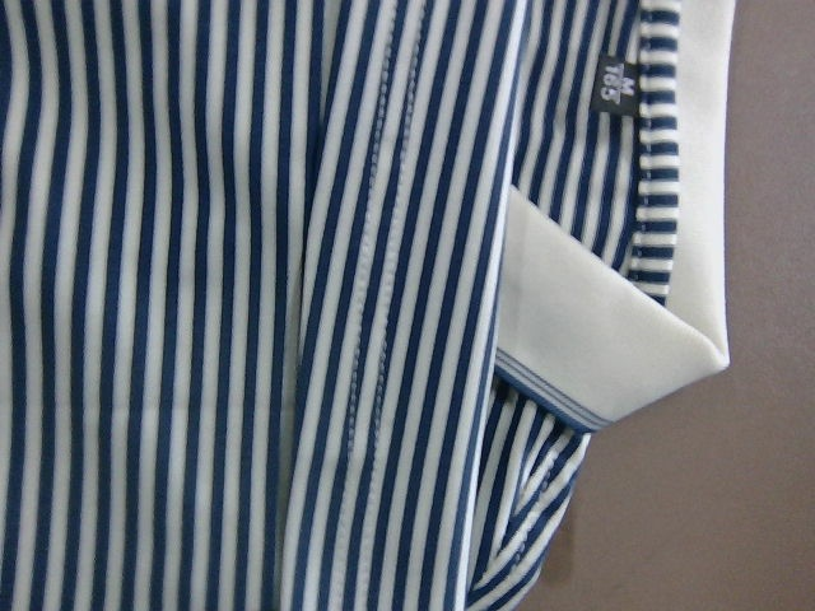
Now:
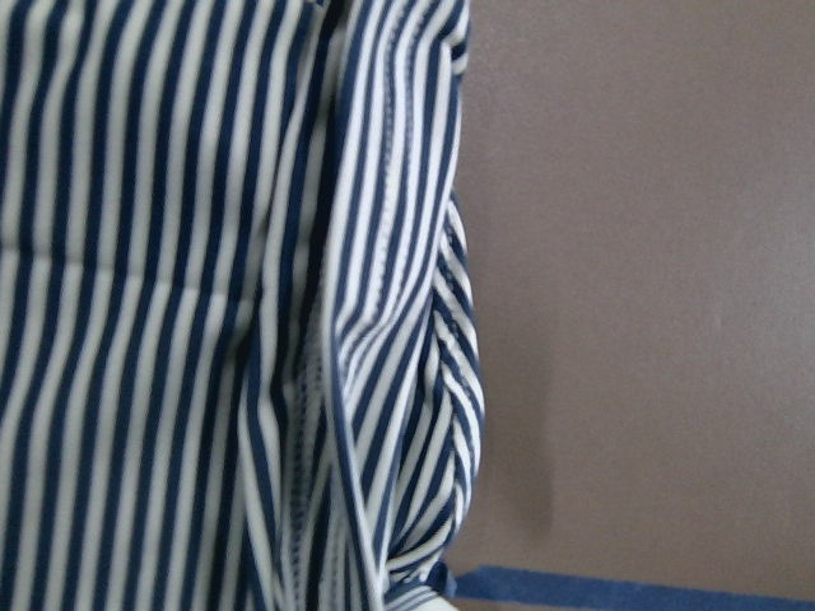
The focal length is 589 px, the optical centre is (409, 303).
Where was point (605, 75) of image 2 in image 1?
out of view
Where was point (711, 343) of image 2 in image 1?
out of view
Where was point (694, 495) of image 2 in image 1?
out of view
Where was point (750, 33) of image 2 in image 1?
out of view
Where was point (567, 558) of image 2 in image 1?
out of view
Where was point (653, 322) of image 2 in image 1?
out of view
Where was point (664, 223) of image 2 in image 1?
out of view
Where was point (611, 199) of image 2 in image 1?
out of view
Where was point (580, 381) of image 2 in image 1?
out of view
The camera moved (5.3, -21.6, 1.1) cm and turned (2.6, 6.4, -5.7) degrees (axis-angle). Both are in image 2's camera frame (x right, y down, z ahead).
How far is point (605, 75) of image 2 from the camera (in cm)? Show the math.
In image 1: out of view, so can't triangulate
Depth ≈ 17.7 cm
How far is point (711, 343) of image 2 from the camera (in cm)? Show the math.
In image 1: out of view, so can't triangulate
Depth ≈ 19.2 cm
